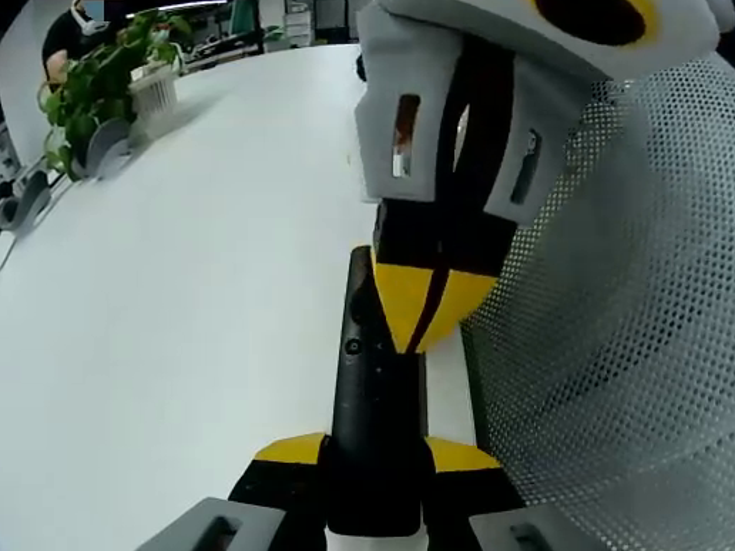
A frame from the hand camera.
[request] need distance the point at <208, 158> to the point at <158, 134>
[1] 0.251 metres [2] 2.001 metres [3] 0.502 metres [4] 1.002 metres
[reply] 1
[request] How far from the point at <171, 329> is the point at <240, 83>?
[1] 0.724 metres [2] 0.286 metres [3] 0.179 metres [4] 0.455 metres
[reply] 1
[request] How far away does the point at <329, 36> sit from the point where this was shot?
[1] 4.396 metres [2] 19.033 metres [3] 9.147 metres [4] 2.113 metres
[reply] 1
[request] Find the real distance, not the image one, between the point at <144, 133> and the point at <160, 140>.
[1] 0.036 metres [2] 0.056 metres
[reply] 2
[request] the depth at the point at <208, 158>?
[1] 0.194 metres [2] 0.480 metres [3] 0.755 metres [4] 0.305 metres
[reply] 4
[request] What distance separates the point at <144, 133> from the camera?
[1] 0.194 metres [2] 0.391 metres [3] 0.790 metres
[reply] 2
